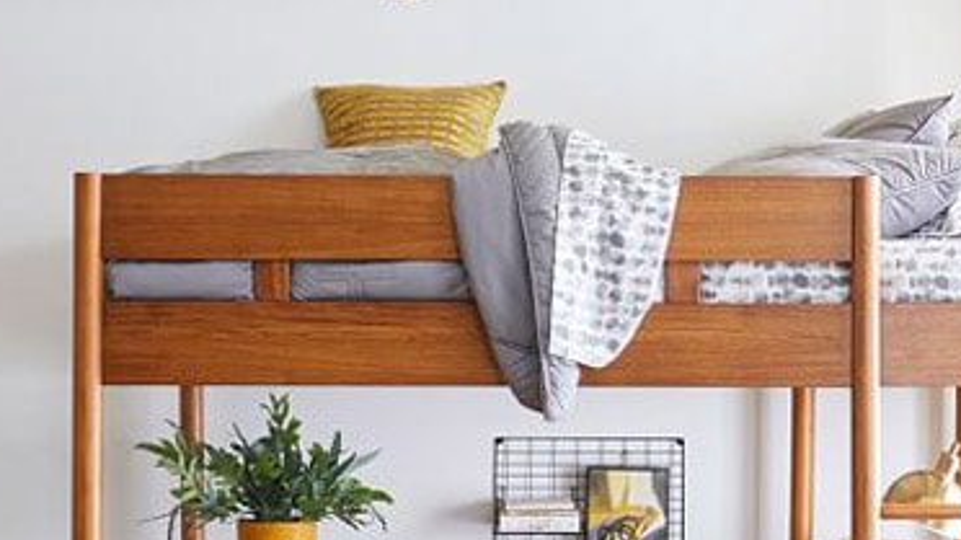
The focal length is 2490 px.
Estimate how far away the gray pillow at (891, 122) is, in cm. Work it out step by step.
Endpoints: (828, 133), (951, 110)
Real span ≈ 24.6 cm
Span in the image = √((951 − 828)² + (133 − 110)²) = 125 px
Depth = focal length × real span ÷ span in the image = 2490 × 24.6 ÷ 125 = 490.0 cm
